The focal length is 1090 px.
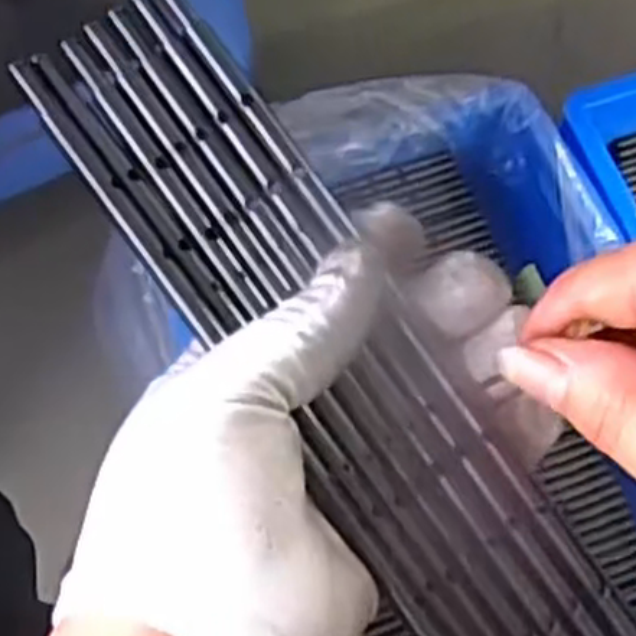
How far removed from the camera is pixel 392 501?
0.293 m

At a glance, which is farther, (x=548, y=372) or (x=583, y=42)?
(x=583, y=42)

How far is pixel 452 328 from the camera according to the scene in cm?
29.6

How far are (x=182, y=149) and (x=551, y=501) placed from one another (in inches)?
5.47

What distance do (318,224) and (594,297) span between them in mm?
82

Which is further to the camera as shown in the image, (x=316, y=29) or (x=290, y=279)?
(x=316, y=29)

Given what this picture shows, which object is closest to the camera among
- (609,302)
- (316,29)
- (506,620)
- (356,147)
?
(609,302)

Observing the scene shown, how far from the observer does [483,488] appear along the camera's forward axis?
0.968ft

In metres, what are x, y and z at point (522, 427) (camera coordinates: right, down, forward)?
(0.056, 0.030, 0.300)

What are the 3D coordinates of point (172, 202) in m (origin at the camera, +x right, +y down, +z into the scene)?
(-0.040, -0.032, 0.298)

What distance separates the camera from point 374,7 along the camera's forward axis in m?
0.951

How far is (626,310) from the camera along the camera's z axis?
24.6 cm

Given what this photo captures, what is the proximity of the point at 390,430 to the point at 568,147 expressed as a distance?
0.564 meters

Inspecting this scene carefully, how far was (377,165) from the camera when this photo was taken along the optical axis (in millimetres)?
784

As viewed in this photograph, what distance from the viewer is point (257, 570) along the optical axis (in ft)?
0.791

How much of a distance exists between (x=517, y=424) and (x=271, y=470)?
8.2 cm

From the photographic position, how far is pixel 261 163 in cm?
30.1

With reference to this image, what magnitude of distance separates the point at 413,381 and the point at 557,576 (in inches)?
2.55

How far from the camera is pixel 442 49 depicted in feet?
3.141

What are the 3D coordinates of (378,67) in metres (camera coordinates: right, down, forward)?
(0.052, -0.216, 0.937)

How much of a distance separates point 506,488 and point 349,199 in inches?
20.98

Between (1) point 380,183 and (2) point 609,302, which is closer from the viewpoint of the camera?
(2) point 609,302

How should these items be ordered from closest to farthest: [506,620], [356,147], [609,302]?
[609,302]
[506,620]
[356,147]
